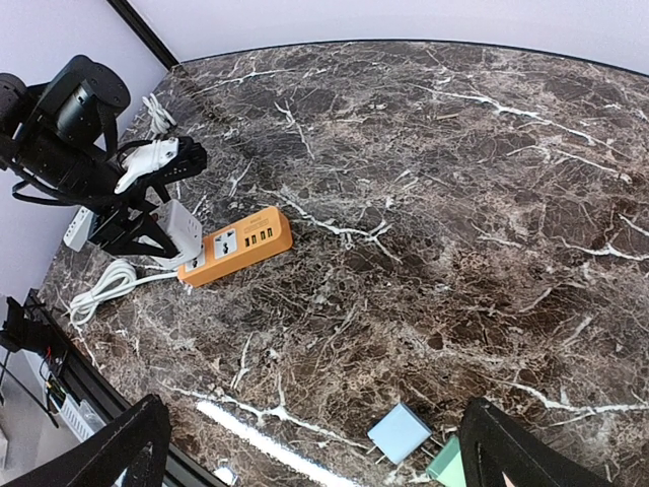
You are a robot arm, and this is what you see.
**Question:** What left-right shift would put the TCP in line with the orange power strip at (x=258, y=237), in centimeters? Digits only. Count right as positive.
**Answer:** -6.9

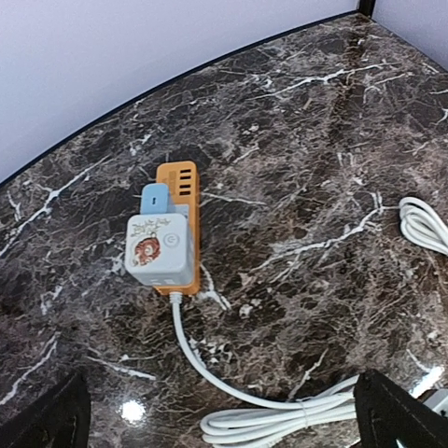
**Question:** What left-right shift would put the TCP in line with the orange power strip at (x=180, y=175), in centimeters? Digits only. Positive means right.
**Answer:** -5.1

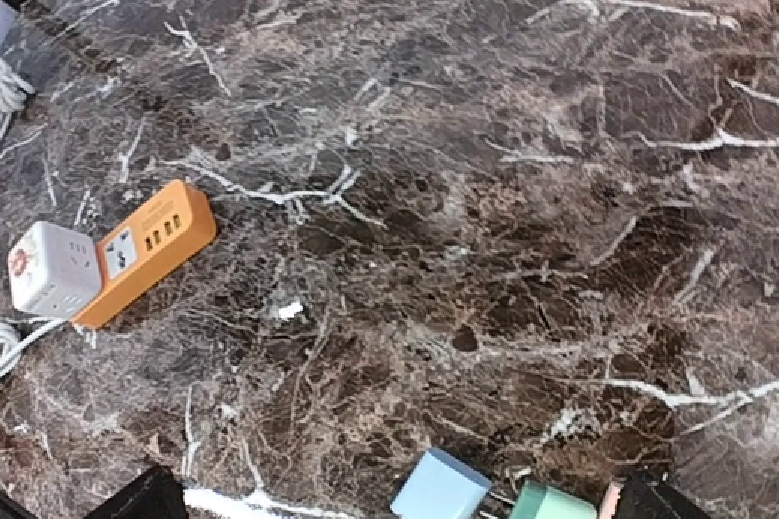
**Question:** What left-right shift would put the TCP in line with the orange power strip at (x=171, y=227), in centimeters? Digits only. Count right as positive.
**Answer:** -17.2

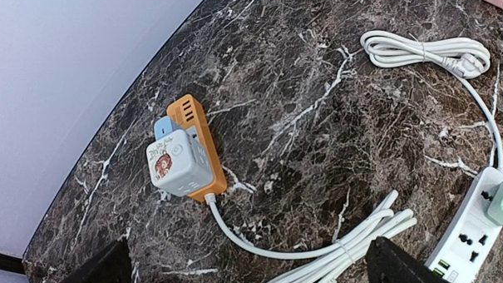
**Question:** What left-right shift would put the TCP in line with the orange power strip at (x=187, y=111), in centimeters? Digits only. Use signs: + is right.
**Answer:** -9.1

